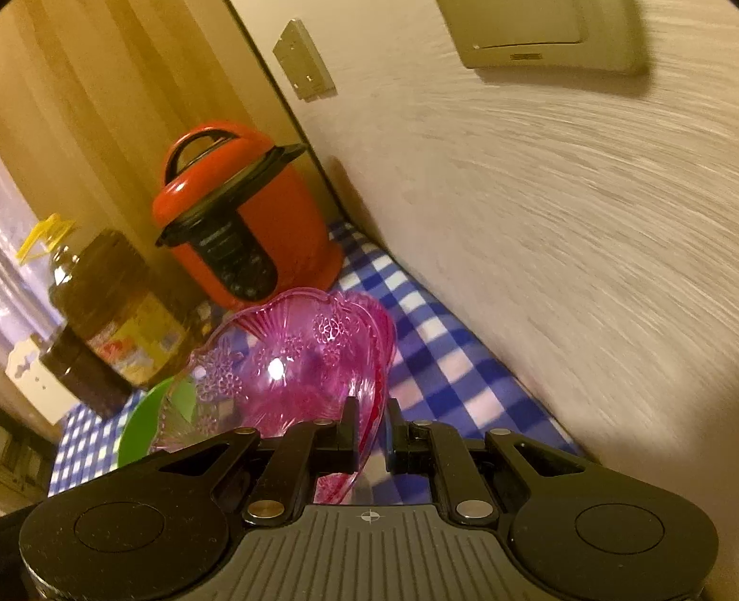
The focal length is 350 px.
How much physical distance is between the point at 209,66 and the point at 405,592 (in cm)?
66.5

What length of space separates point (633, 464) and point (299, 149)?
1.570ft

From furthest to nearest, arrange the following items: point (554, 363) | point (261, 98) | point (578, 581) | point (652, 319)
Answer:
1. point (261, 98)
2. point (554, 363)
3. point (652, 319)
4. point (578, 581)

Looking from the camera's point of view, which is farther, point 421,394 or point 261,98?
point 261,98

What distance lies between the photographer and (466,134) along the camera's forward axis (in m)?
0.165

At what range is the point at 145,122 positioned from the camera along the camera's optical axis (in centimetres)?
46.0

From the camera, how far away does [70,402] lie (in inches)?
44.54

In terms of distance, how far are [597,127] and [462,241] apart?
0.167 meters

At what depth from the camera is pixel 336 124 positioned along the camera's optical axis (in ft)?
1.232

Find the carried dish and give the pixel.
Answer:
(294, 363)

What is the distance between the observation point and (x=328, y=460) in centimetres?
8.6

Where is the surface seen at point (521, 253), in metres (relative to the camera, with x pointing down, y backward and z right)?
(-0.027, -0.185, 0.085)

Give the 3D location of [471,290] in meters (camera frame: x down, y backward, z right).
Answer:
(-0.009, -0.294, 0.086)

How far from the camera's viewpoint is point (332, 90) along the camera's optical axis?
30.7 cm

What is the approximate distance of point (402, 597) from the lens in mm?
36

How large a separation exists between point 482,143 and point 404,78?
0.226ft

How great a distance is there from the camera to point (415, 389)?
326 millimetres

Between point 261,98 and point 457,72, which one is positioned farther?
point 261,98
